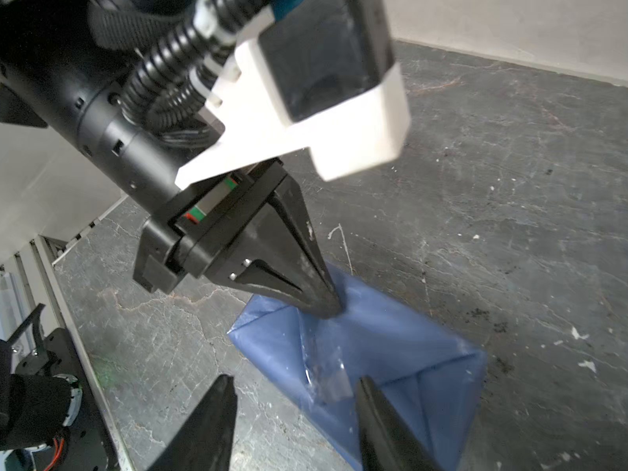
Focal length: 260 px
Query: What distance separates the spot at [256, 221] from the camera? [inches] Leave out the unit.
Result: 4.8
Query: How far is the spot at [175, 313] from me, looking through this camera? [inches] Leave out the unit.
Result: 13.0
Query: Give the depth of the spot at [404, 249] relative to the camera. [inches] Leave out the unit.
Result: 12.6
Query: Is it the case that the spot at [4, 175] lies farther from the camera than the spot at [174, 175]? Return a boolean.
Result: True
